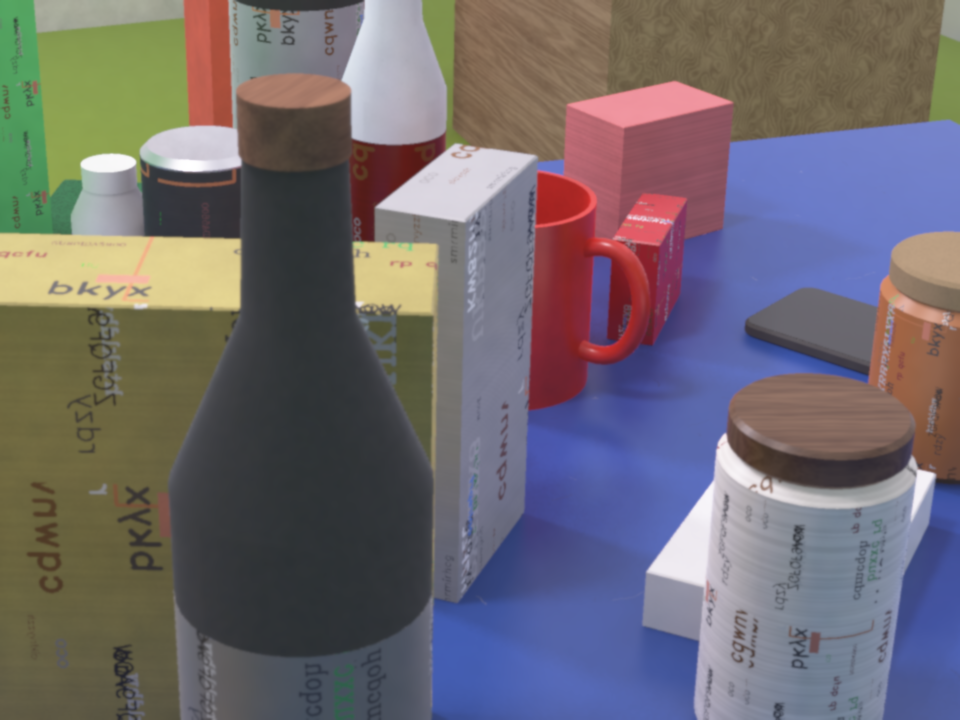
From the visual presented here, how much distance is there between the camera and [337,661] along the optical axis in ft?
1.686

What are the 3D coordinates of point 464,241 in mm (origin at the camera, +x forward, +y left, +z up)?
(737, 6, 47)

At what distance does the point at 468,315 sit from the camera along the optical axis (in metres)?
0.756

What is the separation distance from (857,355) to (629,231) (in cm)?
14.6

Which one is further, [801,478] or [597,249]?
[597,249]

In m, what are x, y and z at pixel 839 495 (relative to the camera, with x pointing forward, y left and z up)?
(0.654, -0.127, -0.048)

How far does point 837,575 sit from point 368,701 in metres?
0.213

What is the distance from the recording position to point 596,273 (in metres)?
1.154

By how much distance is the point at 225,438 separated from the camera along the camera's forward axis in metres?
0.501

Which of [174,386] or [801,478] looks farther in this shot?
[801,478]

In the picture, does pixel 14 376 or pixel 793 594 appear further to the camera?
pixel 793 594

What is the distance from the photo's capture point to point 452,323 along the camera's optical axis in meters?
0.754

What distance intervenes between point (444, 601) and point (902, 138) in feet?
2.428

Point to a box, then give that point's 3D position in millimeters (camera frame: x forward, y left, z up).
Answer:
(475,343), at (771, 2, 7)

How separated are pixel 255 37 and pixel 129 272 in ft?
1.738

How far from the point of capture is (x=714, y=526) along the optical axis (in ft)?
2.270

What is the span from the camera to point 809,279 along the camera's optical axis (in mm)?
1153

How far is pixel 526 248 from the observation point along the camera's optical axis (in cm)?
81.4
